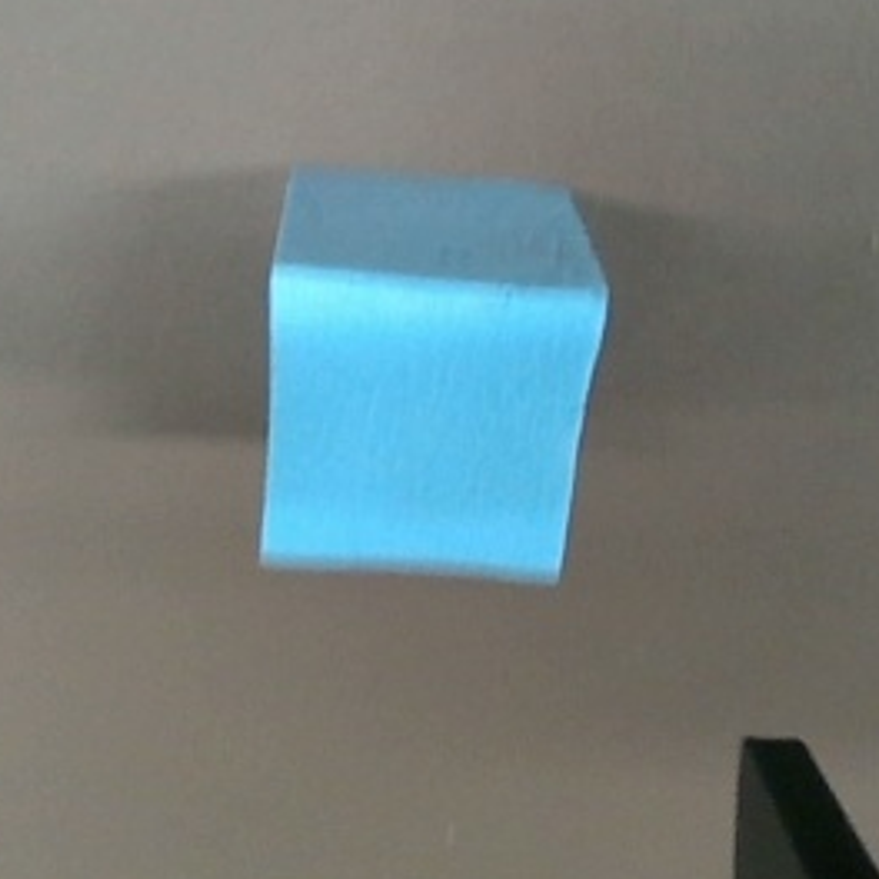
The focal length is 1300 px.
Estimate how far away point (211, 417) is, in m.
0.29
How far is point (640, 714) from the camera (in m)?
0.33
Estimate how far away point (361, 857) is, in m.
0.35
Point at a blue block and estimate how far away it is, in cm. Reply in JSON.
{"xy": [434, 301], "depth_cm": 21.9}
